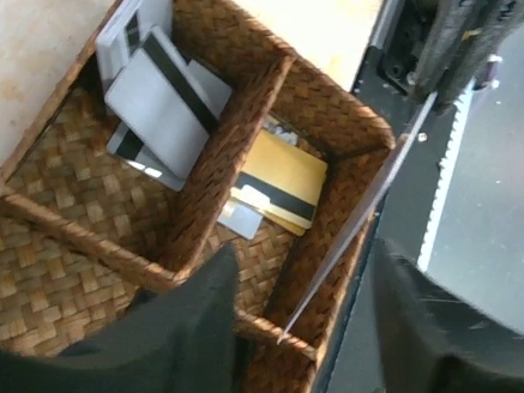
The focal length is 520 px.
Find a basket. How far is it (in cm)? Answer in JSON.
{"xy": [78, 235], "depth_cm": 23.3}
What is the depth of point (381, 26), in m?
0.46
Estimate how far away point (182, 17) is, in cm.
32.2
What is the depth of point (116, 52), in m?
0.26
